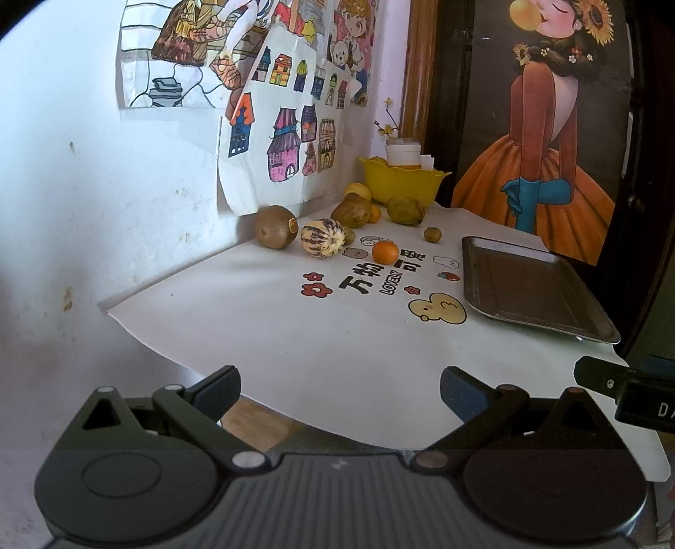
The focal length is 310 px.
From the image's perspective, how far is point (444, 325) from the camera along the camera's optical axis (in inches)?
11.25

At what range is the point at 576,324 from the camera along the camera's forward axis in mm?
310

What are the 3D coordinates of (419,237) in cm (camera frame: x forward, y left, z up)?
(52.9, -13.8, 9.6)

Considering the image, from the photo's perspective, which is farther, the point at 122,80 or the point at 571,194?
the point at 571,194

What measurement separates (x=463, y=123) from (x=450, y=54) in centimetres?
26.0

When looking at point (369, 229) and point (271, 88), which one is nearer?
point (271, 88)

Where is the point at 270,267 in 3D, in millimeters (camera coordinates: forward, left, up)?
(353, 80, 29)

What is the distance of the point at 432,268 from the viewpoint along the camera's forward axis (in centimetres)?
41.0

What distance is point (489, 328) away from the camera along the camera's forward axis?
0.29 metres

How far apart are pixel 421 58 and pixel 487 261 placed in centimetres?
60.6

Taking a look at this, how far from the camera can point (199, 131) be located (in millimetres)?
278

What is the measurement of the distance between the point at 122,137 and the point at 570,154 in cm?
115.5

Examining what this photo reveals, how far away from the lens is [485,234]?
61.3 cm

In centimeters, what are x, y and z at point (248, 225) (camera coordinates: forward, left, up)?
(41.5, 12.7, 9.3)

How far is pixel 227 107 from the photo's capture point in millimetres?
299

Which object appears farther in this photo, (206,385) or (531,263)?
(531,263)

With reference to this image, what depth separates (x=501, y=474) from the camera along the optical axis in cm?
4.9

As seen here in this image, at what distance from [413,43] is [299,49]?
503 millimetres

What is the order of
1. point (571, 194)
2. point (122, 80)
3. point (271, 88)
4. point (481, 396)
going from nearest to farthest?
point (481, 396) < point (122, 80) < point (271, 88) < point (571, 194)

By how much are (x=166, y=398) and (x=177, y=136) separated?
27.8 cm

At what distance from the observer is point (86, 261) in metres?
0.20

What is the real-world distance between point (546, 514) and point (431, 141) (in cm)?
106.0

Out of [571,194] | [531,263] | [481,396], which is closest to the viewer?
[481,396]
